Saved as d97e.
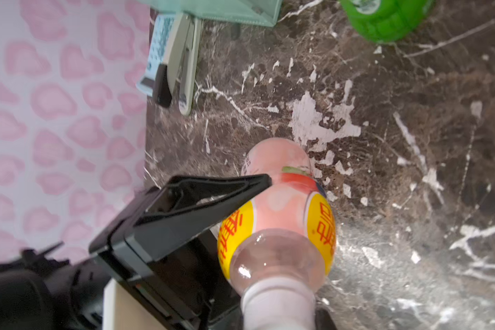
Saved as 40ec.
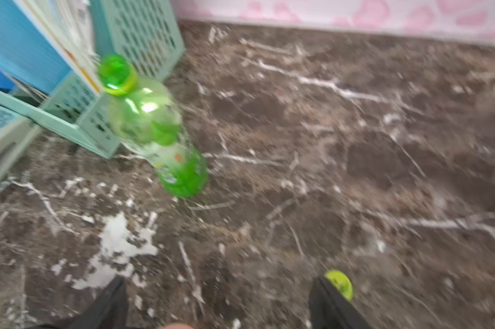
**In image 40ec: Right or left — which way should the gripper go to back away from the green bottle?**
right

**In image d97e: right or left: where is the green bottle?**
right

